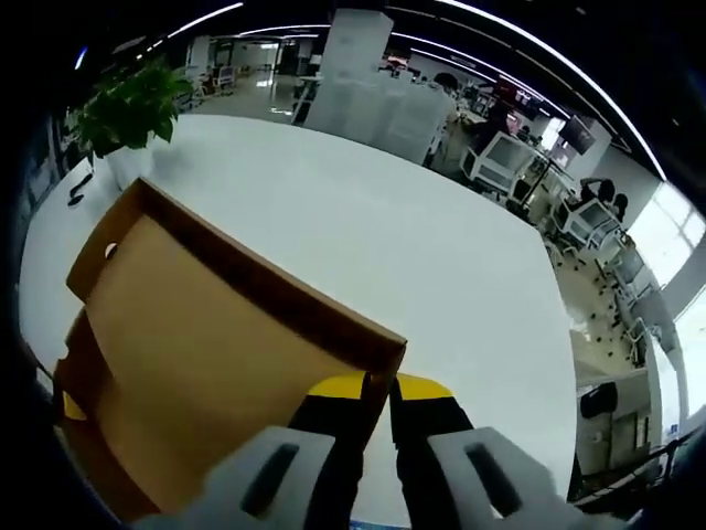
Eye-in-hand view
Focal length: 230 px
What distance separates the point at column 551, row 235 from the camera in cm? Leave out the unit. 232.5
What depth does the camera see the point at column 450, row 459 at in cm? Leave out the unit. 4.4
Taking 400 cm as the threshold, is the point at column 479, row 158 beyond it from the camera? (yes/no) no
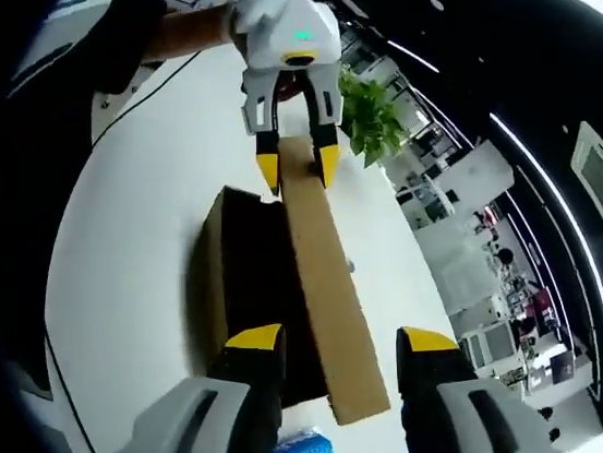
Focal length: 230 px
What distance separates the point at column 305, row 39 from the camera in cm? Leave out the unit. 12.4
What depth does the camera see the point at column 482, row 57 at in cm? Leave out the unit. 175.3
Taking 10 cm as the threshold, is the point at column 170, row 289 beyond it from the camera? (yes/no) yes
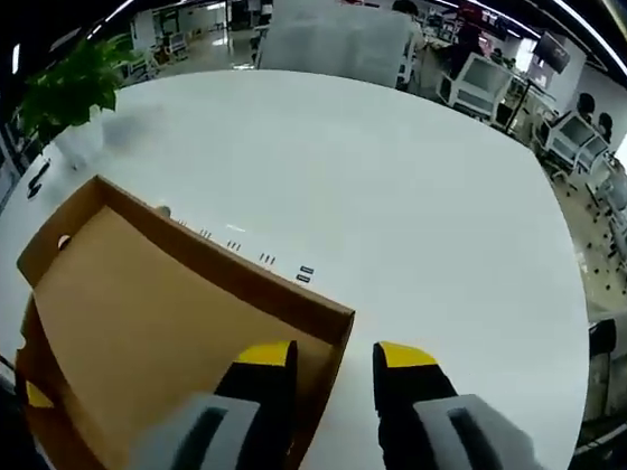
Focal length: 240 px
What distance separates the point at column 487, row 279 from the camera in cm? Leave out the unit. 22.9
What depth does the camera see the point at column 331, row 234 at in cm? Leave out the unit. 26.1
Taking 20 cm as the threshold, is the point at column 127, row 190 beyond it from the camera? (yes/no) yes
